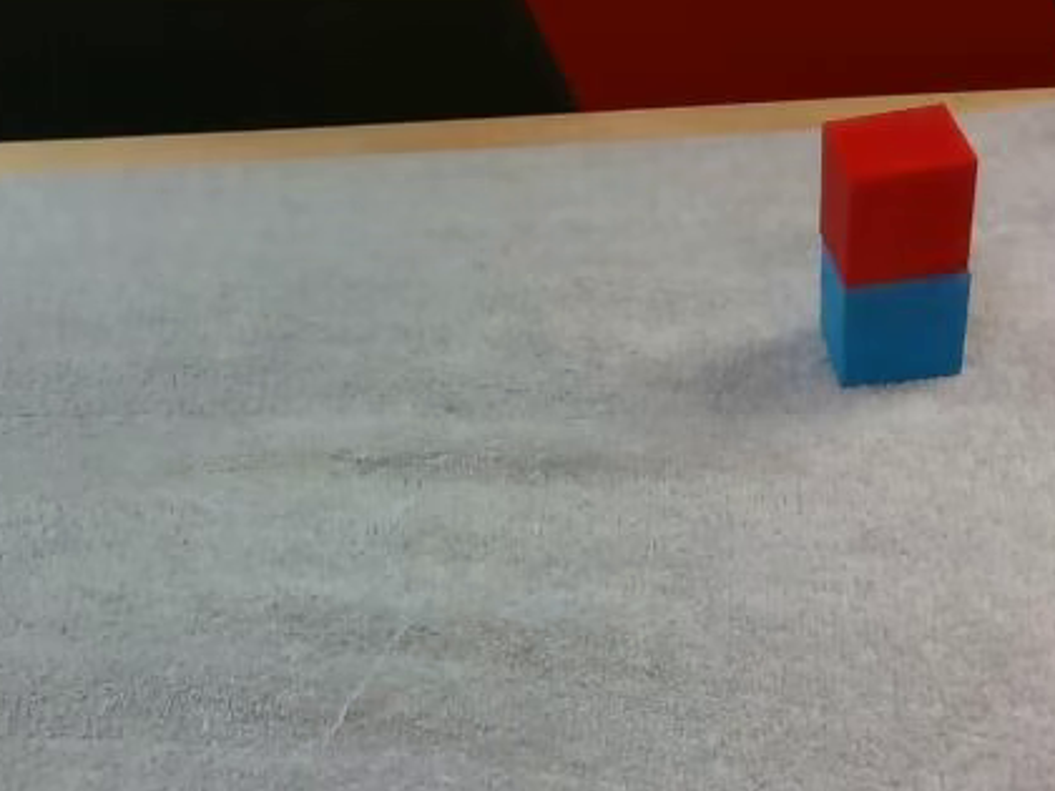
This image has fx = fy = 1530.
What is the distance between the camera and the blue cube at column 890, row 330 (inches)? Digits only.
19.8

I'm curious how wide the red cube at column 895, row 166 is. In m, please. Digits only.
0.046

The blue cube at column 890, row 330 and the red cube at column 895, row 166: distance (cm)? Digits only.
5.6

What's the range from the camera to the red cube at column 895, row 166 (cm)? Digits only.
47.1

